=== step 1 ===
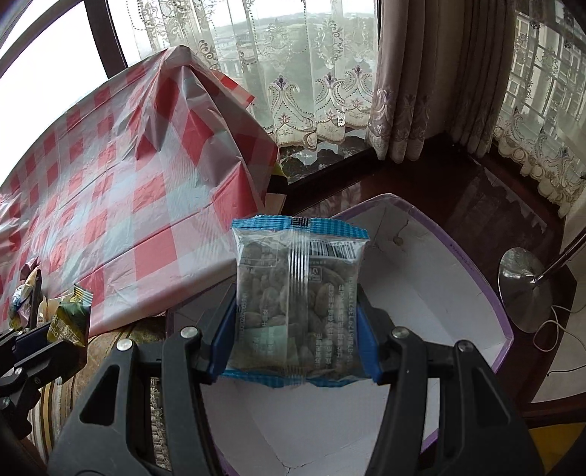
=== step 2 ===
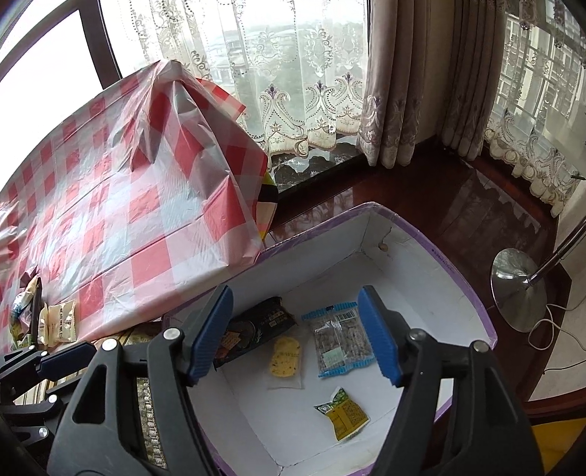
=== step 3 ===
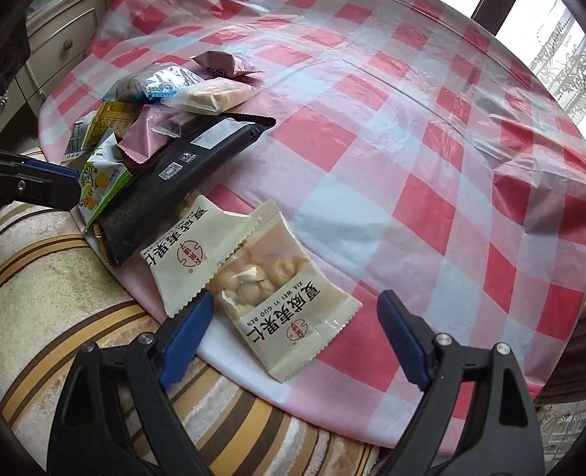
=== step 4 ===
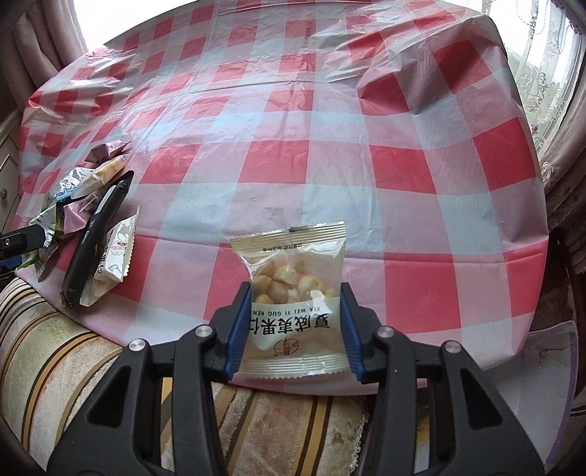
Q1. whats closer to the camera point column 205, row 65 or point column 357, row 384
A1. point column 357, row 384

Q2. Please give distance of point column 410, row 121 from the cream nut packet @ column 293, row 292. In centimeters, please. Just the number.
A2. 21.4

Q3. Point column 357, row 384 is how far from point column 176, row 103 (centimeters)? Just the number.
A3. 38.8

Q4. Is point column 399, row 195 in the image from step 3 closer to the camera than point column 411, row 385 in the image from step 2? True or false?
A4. False

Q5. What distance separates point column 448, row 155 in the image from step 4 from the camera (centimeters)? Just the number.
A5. 17.3

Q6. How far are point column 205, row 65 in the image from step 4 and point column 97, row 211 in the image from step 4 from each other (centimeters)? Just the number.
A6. 33.5

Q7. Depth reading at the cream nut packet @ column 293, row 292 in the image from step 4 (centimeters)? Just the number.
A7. 11.3

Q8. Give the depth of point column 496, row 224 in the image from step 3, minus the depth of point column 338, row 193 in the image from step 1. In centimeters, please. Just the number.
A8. -90.4

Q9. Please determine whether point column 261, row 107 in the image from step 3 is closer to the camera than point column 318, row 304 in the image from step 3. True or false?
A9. False

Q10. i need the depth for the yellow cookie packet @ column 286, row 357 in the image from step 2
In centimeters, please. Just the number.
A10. 27.7

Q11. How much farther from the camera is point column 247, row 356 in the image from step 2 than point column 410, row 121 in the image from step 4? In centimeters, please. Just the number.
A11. 8.5

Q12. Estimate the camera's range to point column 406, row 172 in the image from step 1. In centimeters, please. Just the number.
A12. 111.7

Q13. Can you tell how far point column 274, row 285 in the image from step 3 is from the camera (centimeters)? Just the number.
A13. 11.5

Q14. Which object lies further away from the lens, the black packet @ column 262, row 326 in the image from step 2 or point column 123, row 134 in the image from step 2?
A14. point column 123, row 134 in the image from step 2

